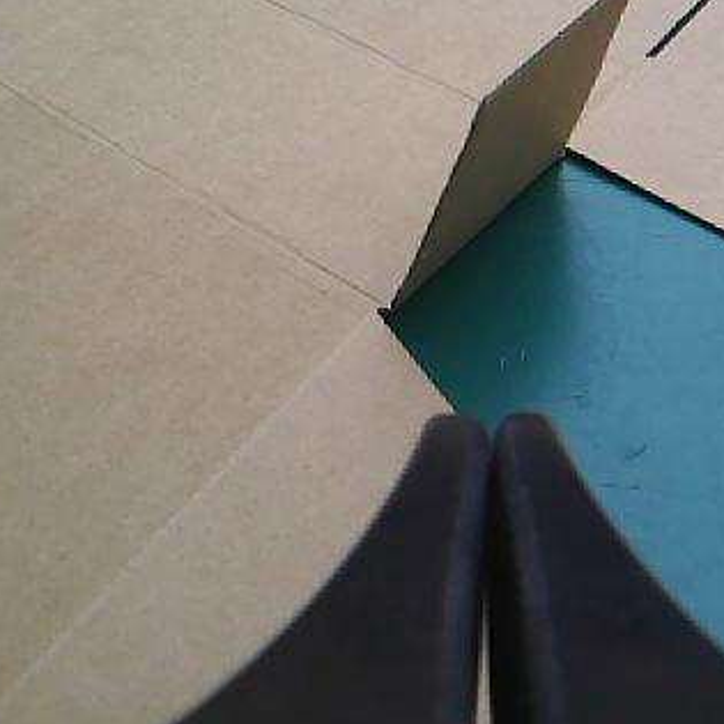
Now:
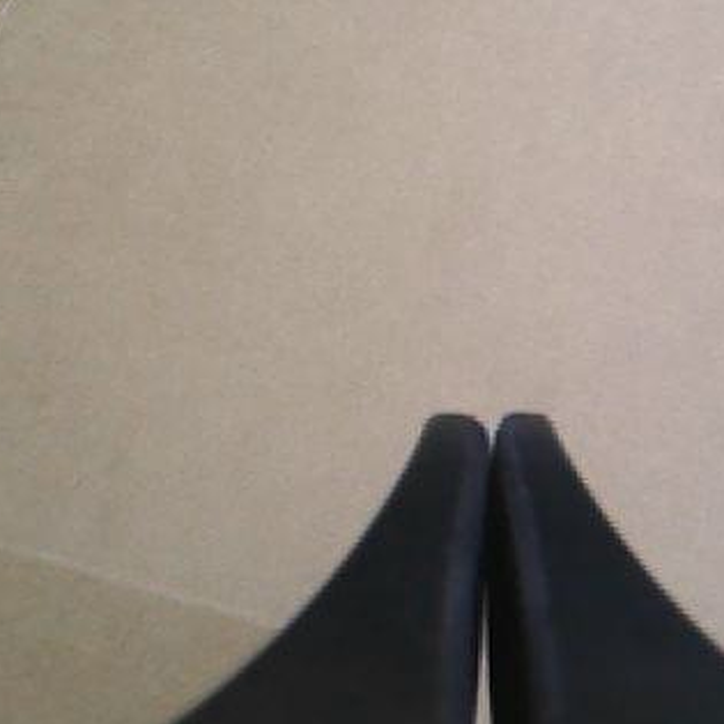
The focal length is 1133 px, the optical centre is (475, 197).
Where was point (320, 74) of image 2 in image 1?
[287, 111]
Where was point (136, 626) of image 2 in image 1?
[123, 618]
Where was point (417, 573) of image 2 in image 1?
on the gripper
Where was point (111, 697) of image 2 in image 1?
[98, 693]
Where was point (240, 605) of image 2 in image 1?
[235, 589]
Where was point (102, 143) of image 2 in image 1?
[73, 181]
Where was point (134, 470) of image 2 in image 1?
[115, 467]
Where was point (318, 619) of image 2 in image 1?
on the gripper
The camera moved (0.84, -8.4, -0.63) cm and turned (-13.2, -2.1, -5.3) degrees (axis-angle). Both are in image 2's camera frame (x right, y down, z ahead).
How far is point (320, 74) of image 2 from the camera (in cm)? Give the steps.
Match in image 1: (287, 111)
Lens distortion: small
Without the rotation = (287, 111) rotated by (13.2, 2.1, 5.3) degrees = (343, -176)
Shift in y = -176 - 74 = -250 px
Pixels from centre = -176 - 197 = -373 px
Depth = (focal length * move down - pixels from centre * move ahead) / shift = (1133 * (-8.4) - (-373) * (-0.63)) / (-250) = (-9517.2 - 234.99) / (-250) = -9752.19 / (-250) = 39.0 cm
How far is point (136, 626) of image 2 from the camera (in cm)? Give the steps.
Match in image 1: (123, 618)
Lens distortion: small
Without the rotation = (123, 618) rotated by (13.2, 2.1, 5.3) degrees = (162, 308)
Shift in y = 308 - 626 = -318 px
Pixels from centre = 308 - 197 = 111 px
Depth = (focal length * move down - pixels from centre * move ahead) / shift = (1133 * (-8.4) - 111 * (-0.63)) / (-318) = (-9517.2 - (-69.93)) / (-318) = -9447.27 / (-318) = 29.7 cm
